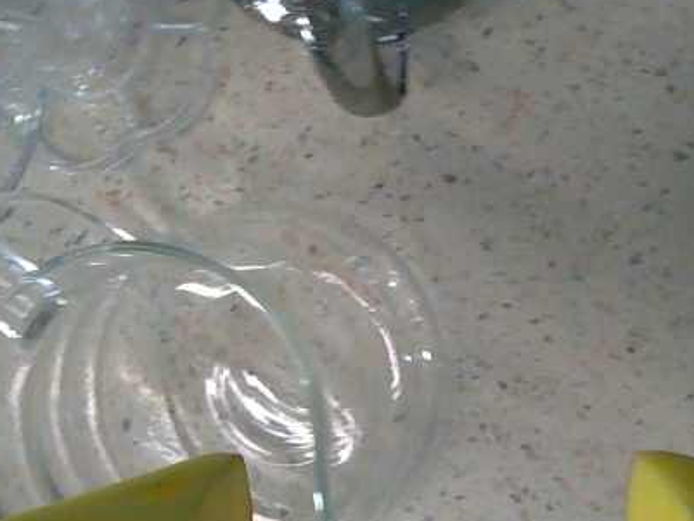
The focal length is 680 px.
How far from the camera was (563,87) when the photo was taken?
205 mm

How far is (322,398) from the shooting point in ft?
0.731

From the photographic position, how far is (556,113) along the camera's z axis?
0.206m

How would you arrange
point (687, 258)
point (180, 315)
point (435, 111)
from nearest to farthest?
point (687, 258), point (435, 111), point (180, 315)

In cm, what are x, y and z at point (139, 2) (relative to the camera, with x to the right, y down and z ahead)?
(-7.2, -9.0, 24.3)

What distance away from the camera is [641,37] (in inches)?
7.85

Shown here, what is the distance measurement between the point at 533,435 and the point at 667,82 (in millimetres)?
117

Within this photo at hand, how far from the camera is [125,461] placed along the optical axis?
240 mm

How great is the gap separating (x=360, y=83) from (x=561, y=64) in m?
0.082

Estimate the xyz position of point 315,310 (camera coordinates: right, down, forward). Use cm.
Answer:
(-1.0, 1.6, 22.4)

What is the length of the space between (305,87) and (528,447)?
13.6cm

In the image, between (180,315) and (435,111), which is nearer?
(435,111)

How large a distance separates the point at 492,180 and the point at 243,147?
0.276ft

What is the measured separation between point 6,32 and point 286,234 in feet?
0.426

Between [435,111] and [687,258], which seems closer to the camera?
[687,258]

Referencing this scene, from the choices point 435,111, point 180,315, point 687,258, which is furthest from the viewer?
point 180,315

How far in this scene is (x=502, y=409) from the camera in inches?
8.21

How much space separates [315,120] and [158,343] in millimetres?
92

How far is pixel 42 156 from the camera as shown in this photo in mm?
251

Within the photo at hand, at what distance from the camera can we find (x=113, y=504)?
7.9 cm

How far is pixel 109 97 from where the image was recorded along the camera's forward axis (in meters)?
0.244

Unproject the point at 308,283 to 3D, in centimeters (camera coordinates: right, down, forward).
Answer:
(-1.2, 0.7, 22.5)
